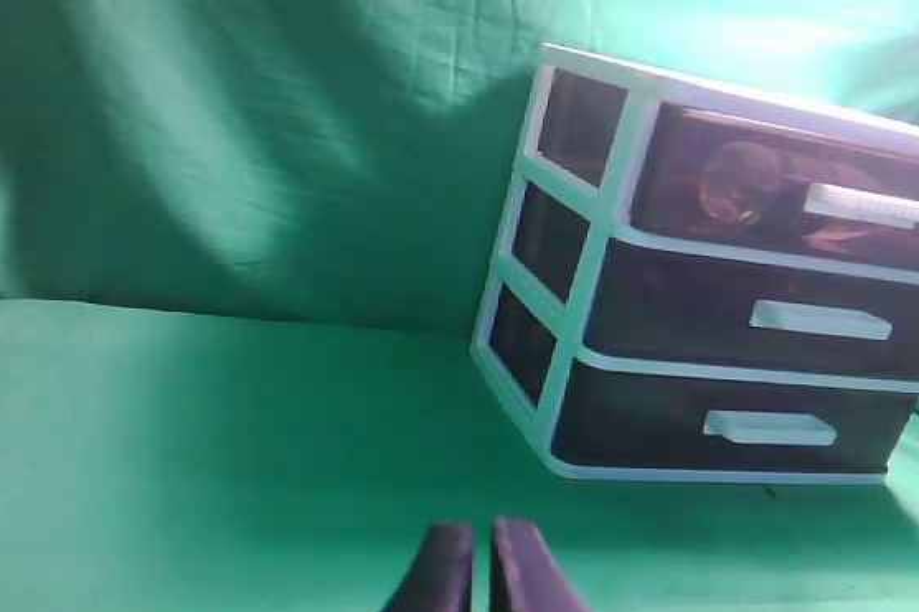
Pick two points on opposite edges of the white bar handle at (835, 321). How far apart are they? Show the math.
Actual span: about 10.7 cm
Edge pixels: (752, 312), (891, 328)
Apparent span = sqrt((891 - 752)^2 + (328 - 312)^2) = 140 px
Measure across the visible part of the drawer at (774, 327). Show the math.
Actual span: about 8.0 cm
Edge pixels: (769, 366), (784, 268)
Apparent span = sqrt((784 - 769)^2 + (366 - 268)^2) = 99 px
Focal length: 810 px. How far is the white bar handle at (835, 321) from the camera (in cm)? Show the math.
Depth = focal length * actual span / apparent span = 810 * 10.7 / 140 = 61.9 cm
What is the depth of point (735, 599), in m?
0.529
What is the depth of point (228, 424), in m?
0.585
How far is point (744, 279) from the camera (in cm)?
59.2
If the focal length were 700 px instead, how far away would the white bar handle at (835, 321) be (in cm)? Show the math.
Depth = focal length * actual span / apparent span = 700 * 10.7 / 140 = 53.5 cm
